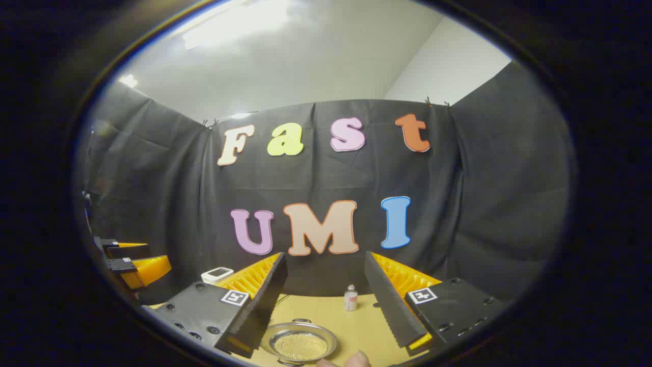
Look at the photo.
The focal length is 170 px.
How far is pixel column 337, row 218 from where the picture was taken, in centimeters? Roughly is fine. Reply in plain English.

81 centimeters or so.

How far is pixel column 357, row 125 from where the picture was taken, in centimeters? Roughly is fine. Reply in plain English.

96 centimeters or so.

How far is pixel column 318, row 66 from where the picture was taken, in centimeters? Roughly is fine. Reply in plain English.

145 centimeters or so.

